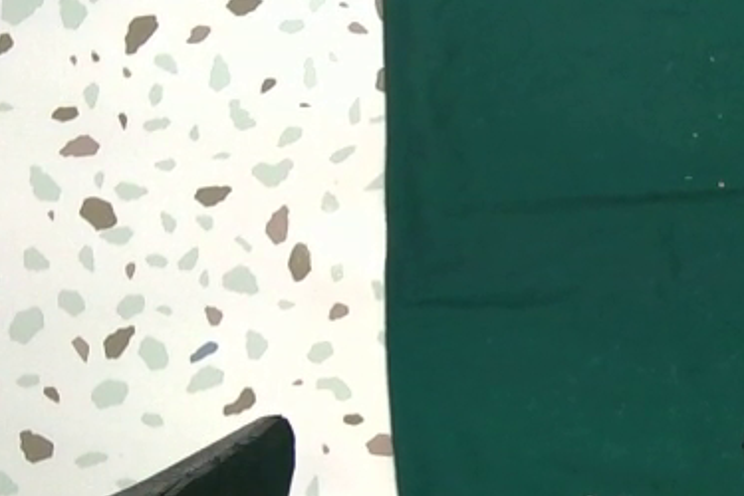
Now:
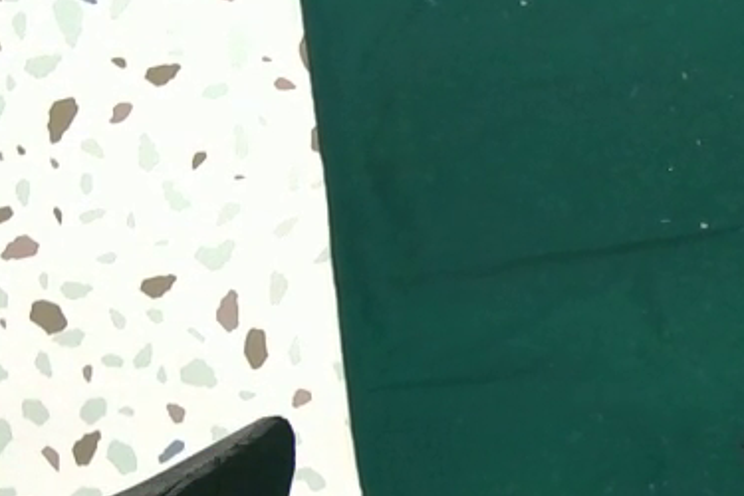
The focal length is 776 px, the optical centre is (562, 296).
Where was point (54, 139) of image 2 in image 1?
[130, 51]
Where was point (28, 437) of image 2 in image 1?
[60, 326]
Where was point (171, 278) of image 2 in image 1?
[226, 190]
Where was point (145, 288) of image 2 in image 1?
[200, 196]
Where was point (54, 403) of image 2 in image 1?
[92, 296]
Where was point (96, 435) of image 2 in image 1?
[130, 330]
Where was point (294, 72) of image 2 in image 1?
[368, 19]
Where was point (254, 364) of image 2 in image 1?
[297, 276]
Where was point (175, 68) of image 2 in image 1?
[256, 2]
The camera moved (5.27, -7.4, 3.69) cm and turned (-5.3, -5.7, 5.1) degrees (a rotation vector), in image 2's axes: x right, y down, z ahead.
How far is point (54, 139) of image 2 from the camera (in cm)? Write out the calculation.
Match in image 1: (130, 51)
Lens distortion: too large to triangulate
Depth by eye ≈ 39.2 cm
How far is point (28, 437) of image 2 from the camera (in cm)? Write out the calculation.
Match in image 1: (60, 326)
Lens distortion: too large to triangulate
Depth by eye ≈ 39.7 cm
